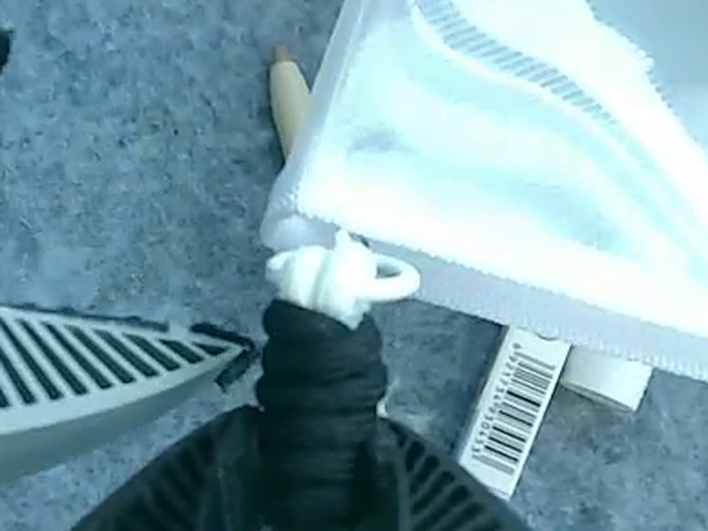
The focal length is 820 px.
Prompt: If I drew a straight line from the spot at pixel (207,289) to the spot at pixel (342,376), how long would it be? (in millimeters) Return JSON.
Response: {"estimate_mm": 103}

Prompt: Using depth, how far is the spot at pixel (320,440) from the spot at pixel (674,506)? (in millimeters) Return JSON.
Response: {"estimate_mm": 130}

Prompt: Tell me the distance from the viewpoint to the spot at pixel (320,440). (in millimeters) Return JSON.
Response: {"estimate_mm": 116}

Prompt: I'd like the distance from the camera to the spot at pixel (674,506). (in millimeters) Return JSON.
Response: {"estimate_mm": 207}

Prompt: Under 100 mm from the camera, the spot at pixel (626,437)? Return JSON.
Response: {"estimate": false}

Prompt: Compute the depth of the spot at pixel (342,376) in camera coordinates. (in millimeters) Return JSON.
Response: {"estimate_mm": 116}

